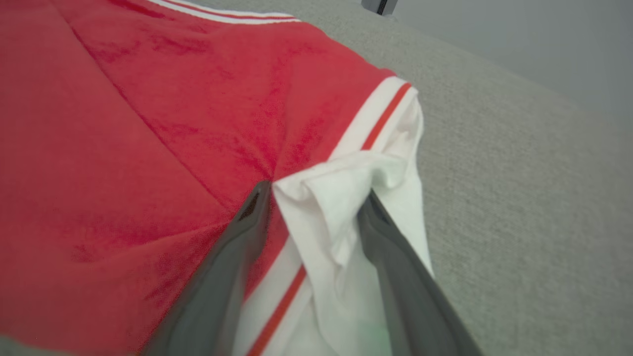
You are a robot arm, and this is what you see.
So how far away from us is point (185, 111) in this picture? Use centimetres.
11.1
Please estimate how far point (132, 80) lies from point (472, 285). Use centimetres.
17.7
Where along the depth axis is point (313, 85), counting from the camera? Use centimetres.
12.5
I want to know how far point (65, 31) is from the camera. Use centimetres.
11.1
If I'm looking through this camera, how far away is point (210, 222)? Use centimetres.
8.8
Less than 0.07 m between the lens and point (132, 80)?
no
